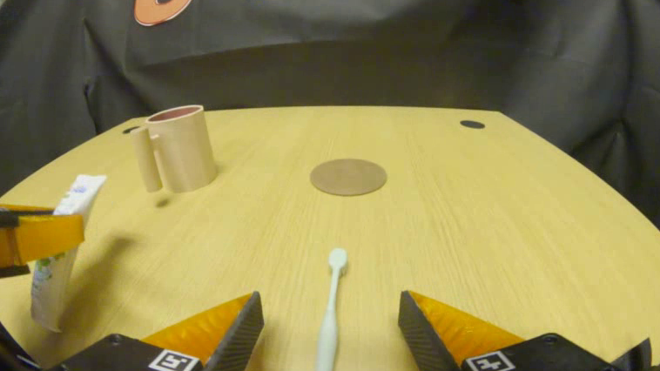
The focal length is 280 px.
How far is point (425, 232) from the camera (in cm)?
22.5
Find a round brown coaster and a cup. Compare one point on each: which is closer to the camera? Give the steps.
Round brown coaster: at (348, 177), depth ≈ 32.1 cm
Cup: at (178, 149), depth ≈ 26.5 cm
Compare the depths: 26.5 < 32.1
Closer to the camera: cup
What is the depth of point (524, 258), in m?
0.18
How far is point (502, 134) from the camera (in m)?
0.47
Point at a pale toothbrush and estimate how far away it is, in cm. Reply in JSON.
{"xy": [324, 358], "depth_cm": 12.0}
